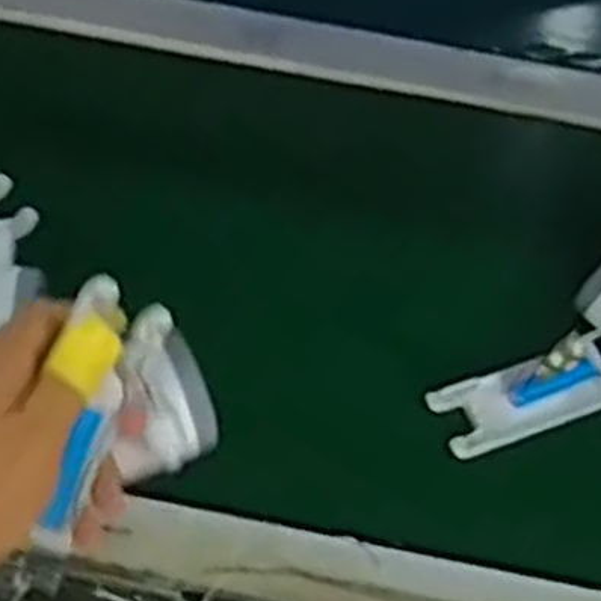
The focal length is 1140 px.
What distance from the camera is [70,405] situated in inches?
16.52

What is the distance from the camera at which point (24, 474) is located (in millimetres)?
403

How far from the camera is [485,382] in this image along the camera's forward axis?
646mm

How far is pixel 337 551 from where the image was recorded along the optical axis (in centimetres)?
59.5

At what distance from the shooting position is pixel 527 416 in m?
0.64
